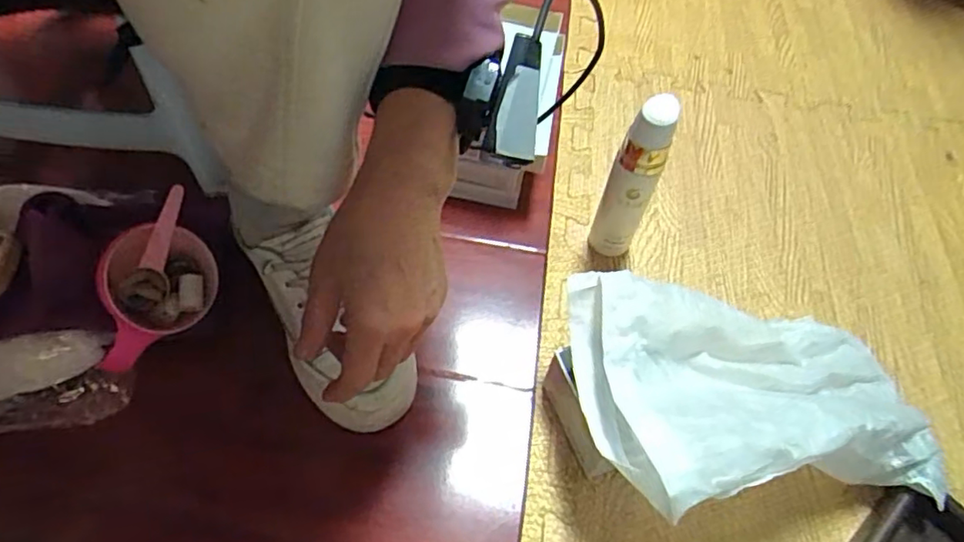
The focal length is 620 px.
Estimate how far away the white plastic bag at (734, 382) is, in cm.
46.5
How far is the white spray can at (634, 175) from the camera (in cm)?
53.6
